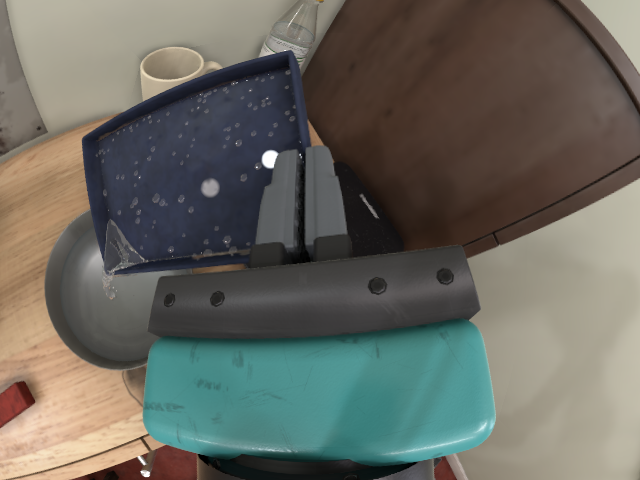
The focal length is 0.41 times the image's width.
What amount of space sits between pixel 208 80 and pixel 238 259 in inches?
4.11

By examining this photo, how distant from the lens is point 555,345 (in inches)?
21.85

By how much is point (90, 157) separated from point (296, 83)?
0.17 meters

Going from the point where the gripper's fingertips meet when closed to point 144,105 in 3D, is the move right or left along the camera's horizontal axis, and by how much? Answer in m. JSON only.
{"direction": "left", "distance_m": 0.104}

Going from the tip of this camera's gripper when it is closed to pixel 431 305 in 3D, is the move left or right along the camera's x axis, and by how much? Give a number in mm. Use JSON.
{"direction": "right", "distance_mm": 32}

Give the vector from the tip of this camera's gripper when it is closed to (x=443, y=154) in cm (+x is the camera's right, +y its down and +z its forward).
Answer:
(15.6, -7.4, 15.8)

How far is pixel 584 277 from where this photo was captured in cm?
45.2

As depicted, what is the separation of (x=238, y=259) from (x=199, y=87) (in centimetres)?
10.5

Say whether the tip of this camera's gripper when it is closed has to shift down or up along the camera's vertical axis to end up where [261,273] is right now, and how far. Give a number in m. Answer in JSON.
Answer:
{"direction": "down", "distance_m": 0.040}

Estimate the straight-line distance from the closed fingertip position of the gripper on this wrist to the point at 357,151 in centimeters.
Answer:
29.7

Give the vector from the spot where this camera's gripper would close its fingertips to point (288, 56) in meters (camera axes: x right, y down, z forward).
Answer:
(-0.011, -0.063, -0.016)

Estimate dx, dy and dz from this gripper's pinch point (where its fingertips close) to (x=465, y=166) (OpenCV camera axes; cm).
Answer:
(17.6, -5.5, 14.1)

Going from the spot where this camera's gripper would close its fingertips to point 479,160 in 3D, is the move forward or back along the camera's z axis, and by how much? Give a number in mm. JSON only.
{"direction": "forward", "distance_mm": 124}

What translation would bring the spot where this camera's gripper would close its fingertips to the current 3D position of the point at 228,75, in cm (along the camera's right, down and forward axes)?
(-4.6, -6.1, -0.6)

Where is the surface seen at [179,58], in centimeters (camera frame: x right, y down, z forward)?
(-18.5, -23.8, 25.5)

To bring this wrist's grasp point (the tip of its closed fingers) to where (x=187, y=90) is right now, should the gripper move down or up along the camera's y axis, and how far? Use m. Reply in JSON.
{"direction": "up", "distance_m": 0.058}

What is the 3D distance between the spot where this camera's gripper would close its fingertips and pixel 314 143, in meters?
0.30

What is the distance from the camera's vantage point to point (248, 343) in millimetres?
61

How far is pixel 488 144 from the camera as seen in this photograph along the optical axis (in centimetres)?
23.6

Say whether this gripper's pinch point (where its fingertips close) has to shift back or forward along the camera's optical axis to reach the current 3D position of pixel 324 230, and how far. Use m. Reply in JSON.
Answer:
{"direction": "back", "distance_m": 0.044}
